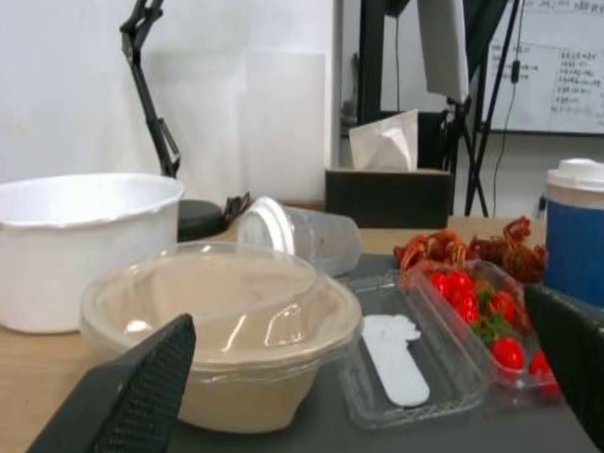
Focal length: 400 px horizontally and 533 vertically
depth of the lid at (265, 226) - 16.0in
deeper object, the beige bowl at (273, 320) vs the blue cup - the blue cup
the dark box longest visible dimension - 8.9in
